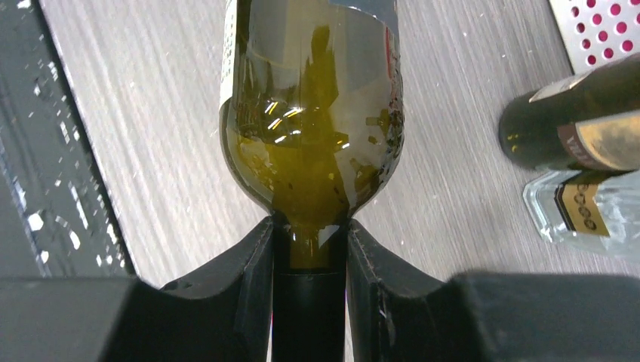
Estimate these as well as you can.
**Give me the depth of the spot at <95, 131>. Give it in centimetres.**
27.1 centimetres

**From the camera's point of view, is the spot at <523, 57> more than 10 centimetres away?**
Yep

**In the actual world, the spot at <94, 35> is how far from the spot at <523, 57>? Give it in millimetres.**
383 millimetres

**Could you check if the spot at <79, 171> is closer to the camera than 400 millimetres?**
Yep

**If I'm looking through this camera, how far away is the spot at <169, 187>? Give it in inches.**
10.9 inches

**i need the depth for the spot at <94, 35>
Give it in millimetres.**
270 millimetres

